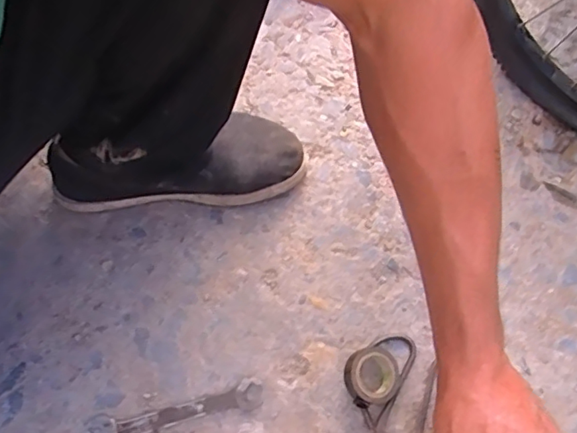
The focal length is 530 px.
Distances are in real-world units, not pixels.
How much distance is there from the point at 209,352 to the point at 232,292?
6.2cm

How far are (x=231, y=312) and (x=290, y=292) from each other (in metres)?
0.061

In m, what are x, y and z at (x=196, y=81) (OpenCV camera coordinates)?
(-0.073, -0.108, 0.436)

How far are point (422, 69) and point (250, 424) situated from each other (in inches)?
14.14

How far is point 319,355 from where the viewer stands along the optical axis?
1.703 feet

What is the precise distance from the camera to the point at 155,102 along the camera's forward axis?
448mm

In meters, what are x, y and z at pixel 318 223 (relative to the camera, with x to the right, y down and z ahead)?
(0.033, 0.007, 0.572)

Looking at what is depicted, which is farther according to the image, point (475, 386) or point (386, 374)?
point (386, 374)

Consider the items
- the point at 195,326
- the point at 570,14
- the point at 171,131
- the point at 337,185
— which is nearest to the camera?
the point at 171,131

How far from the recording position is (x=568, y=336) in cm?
50.0

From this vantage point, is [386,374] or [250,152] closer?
[386,374]

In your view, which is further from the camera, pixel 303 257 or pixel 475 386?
pixel 303 257

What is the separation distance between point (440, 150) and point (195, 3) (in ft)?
0.574

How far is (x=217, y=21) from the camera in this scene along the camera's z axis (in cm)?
37.1

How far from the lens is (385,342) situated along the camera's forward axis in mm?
512

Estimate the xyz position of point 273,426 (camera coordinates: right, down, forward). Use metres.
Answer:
(-0.012, 0.192, 0.496)

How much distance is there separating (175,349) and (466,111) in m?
0.368

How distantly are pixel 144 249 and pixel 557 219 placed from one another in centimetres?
44.2

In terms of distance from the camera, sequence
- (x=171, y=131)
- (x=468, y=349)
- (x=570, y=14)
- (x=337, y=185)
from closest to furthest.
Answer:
1. (x=468, y=349)
2. (x=171, y=131)
3. (x=337, y=185)
4. (x=570, y=14)

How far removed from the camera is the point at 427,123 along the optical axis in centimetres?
29.7

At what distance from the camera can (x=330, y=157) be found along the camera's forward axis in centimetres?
60.5

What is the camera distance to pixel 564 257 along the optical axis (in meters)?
0.536

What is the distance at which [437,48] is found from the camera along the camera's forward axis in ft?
0.910
